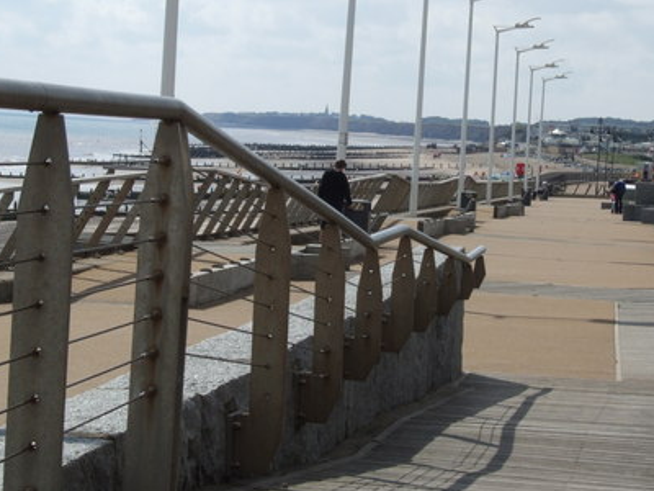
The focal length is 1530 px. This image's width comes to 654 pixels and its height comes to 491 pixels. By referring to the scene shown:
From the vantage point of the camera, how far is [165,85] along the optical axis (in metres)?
16.8

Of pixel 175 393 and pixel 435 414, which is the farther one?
pixel 435 414

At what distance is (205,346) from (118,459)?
1.76m

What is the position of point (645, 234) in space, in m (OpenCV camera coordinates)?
(8.62, -0.29, 41.36)

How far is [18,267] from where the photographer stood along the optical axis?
334cm

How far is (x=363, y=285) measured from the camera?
7.70 metres

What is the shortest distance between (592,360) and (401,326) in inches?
239

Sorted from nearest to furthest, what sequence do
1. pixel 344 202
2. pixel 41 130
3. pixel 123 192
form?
pixel 41 130, pixel 123 192, pixel 344 202

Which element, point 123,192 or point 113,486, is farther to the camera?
point 123,192

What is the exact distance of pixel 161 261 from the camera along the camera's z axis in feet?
13.3

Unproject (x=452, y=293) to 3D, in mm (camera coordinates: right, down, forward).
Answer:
(912, 352, 11169)

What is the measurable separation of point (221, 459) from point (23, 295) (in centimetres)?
212

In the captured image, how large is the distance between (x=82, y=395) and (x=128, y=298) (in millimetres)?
10401

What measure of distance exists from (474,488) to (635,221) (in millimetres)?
45727

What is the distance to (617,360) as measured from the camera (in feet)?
47.7

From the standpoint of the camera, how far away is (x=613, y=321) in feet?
59.7

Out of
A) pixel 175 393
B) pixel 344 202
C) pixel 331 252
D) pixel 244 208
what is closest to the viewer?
pixel 175 393

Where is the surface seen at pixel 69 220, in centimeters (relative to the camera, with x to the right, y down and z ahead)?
(-56, -5, 333)

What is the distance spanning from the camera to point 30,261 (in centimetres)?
331

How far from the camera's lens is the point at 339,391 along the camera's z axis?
6576 mm

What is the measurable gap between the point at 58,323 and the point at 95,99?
0.52 meters

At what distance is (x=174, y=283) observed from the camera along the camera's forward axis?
4061 mm

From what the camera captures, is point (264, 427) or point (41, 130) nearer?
point (41, 130)
